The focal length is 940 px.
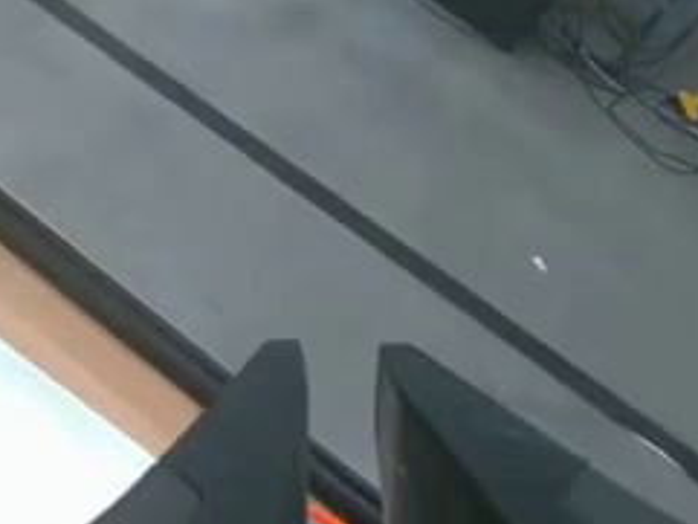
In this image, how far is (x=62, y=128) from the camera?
76.66 inches

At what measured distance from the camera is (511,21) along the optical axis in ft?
9.745

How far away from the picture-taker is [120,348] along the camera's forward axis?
0.576 m

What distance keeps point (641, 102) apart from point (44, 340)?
9.508ft

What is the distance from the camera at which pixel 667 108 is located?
3.204 metres

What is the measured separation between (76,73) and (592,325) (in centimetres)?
134.2

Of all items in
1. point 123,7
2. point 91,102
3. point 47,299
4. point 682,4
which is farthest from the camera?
point 682,4

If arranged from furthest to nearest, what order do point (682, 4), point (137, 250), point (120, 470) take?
point (682, 4) > point (137, 250) > point (120, 470)

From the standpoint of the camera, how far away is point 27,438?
1.571 ft

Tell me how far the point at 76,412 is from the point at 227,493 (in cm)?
39.6

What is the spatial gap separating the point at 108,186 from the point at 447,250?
809 millimetres

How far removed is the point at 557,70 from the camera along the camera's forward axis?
120.24 inches

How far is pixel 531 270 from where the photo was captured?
2316 mm

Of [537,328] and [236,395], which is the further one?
[537,328]

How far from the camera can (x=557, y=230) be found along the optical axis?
247.3 centimetres

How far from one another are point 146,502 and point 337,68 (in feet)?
8.332

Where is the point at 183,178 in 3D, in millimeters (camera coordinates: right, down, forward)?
(-363, -184, 2010)

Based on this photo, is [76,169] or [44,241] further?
[76,169]

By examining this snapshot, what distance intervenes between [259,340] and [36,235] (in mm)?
1230

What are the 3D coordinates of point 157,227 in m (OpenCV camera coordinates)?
(-0.394, -0.072, 1.883)

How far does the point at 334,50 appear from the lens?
259.3 cm

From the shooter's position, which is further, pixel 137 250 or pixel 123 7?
pixel 123 7

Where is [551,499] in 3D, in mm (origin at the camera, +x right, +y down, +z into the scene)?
(15, 17, 70)
